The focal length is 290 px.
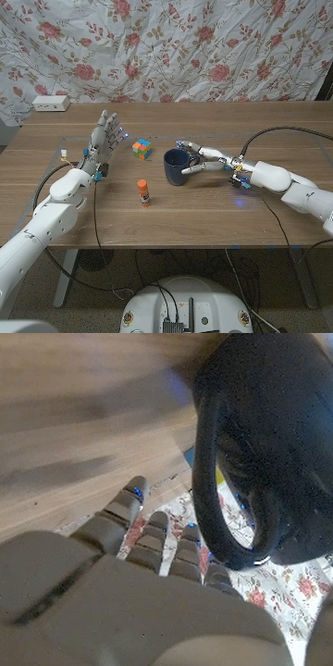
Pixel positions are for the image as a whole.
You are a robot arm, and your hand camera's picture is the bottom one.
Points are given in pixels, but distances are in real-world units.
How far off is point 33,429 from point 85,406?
0.020 m

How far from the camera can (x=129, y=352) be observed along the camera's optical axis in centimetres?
10.4

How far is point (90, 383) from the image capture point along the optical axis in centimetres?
10.8

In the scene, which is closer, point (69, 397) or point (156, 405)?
point (69, 397)

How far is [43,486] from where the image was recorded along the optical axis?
17.3 centimetres

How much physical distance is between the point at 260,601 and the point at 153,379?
0.709 m

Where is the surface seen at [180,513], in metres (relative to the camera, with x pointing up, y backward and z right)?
(-0.033, -0.744, 0.041)

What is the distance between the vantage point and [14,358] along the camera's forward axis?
0.081m

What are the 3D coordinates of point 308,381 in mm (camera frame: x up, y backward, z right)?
(44, -111, 57)

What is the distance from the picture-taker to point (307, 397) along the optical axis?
110 millimetres

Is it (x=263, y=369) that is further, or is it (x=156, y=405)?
(x=156, y=405)

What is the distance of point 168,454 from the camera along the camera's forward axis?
0.271 meters

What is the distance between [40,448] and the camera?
5.15 inches

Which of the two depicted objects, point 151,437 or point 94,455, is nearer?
point 94,455

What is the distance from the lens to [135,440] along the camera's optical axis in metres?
0.188

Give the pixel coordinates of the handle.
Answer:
(206,478)

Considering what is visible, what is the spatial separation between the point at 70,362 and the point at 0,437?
3.6 centimetres

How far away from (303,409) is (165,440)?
5.04 inches
